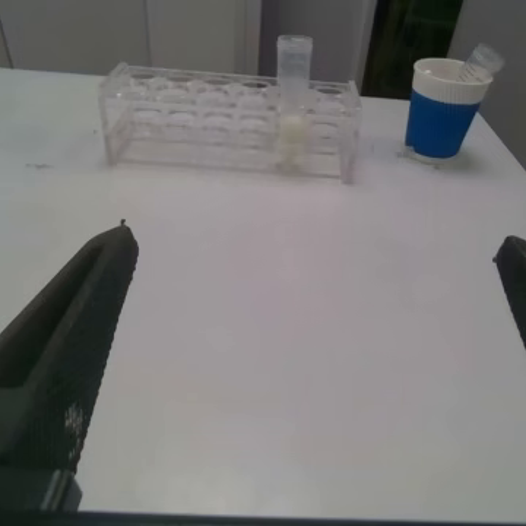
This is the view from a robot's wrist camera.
Q: Which way, right or left, is the correct direction to pan the camera to centre the white blue-banded cup?
A: Right
Q: Would the horizontal pixel coordinate of the centre be larger than that of the white blue-banded cup?
A: No
Q: After the wrist spins the camera 360 degrees about its viewing axis, where does the test tube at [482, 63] appear, right or left?
A: Right
